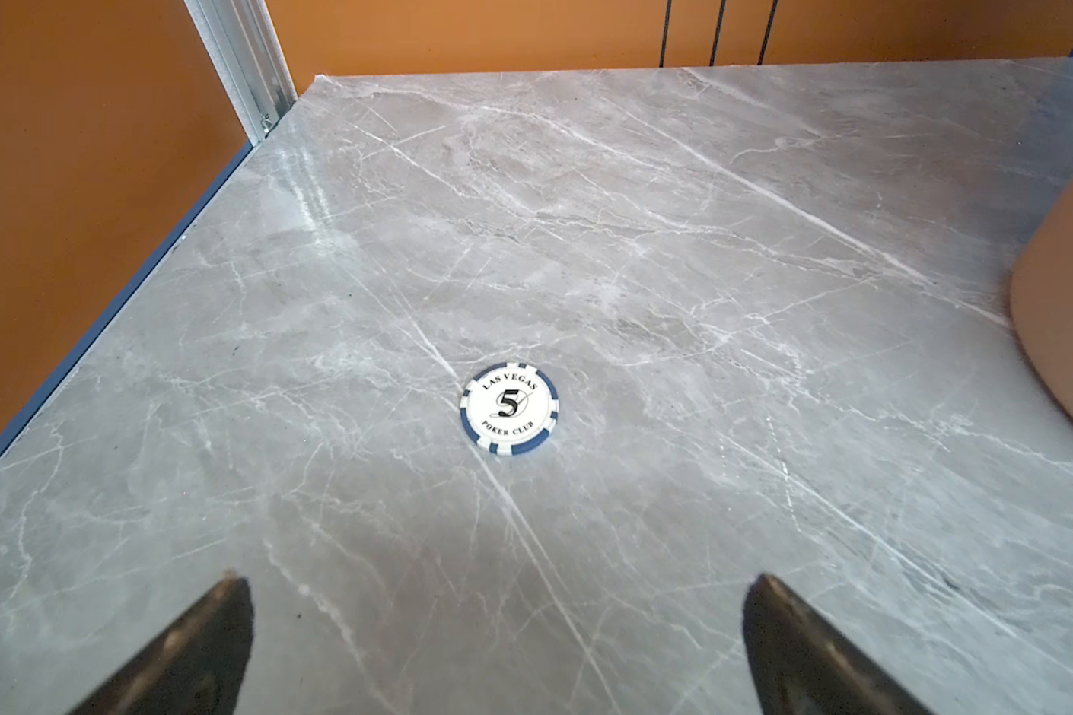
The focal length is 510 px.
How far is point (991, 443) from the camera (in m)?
0.180
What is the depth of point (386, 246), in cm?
28.4
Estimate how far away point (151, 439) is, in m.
0.217
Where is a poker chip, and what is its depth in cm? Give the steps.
Pixel: (509, 397)
Opposite edges: (460, 408), (558, 408)
Span in the image = 558 − 460 = 98 px
Actual span ≈ 3.9 cm
Depth = focal length × actual span ÷ span in the image = 510 × 3.9 ÷ 98 = 20.3 cm
